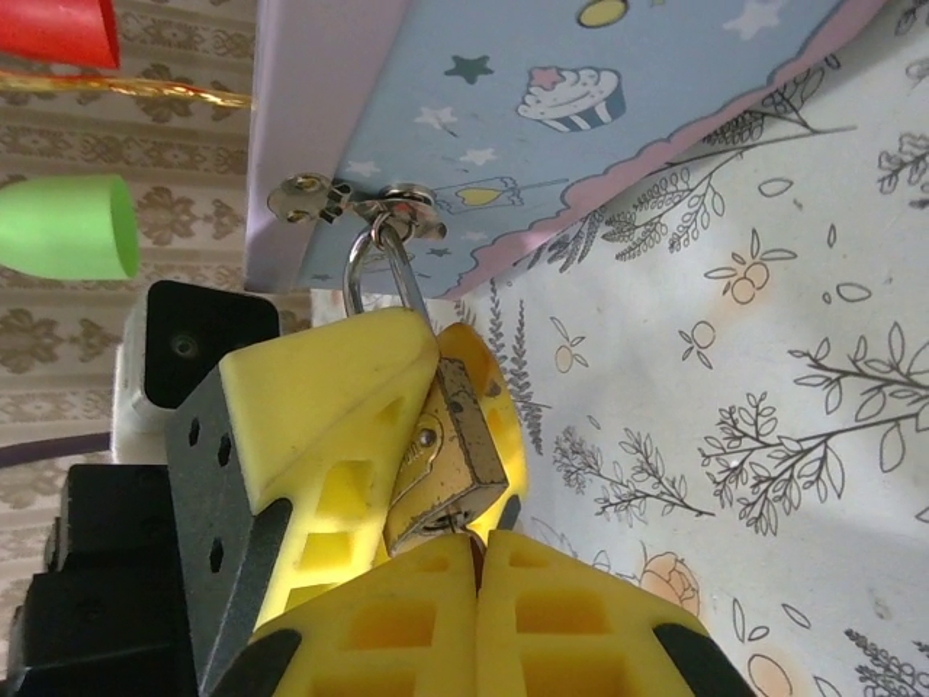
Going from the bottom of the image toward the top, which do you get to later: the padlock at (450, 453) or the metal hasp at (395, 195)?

the metal hasp

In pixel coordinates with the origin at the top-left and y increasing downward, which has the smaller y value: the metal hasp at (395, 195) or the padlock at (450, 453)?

the metal hasp

